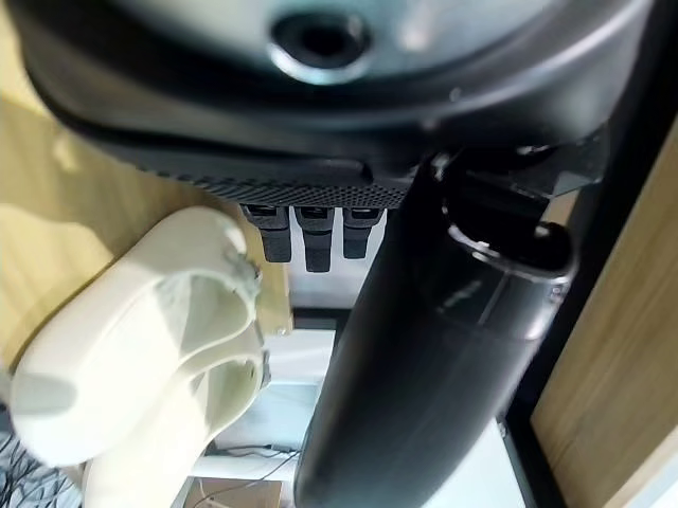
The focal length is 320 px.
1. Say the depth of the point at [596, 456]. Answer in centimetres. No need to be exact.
24cm.
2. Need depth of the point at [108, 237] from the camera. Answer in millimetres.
193mm.
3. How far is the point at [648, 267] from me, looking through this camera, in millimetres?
205mm.
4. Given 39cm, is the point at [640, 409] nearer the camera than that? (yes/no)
Yes.
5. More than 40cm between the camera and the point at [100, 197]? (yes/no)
No.
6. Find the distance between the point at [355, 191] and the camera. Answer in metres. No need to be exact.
0.07m.
